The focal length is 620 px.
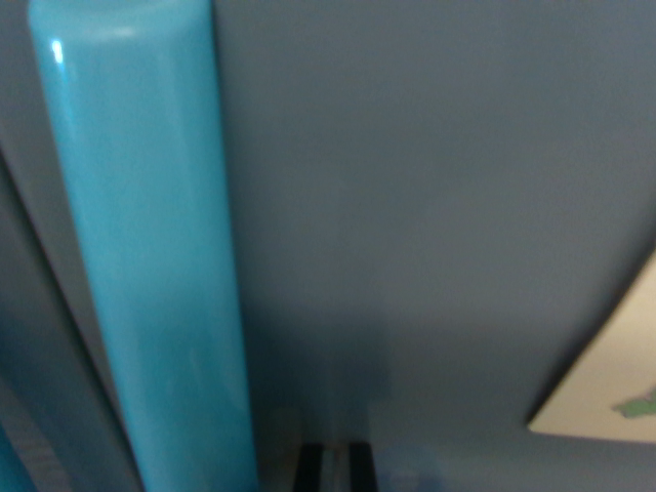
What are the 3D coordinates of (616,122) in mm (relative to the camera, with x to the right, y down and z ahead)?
(43, -20, 96)

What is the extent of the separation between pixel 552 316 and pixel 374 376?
0.039 m

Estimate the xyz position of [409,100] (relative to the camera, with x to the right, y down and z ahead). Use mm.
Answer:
(12, -23, 94)

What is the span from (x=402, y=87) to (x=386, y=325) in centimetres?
5.1

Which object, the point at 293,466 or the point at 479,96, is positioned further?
the point at 293,466

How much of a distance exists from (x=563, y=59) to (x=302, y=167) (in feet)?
0.137

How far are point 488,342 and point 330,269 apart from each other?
3.8 centimetres

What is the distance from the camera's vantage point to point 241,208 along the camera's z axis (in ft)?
0.355

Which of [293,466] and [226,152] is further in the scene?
[293,466]

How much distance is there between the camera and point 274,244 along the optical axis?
113 mm

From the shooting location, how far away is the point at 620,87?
92 mm

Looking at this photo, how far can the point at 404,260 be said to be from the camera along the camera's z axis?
0.376 ft

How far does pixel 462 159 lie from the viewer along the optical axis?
0.100 meters

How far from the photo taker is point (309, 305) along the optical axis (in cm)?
12.3

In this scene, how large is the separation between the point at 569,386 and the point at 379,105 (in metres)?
0.077

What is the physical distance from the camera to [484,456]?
0.156m

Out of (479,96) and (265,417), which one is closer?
(479,96)

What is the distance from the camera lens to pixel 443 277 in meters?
0.117

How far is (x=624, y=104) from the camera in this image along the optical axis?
0.307ft

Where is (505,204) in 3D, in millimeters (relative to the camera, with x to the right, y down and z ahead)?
(29, -8, 106)
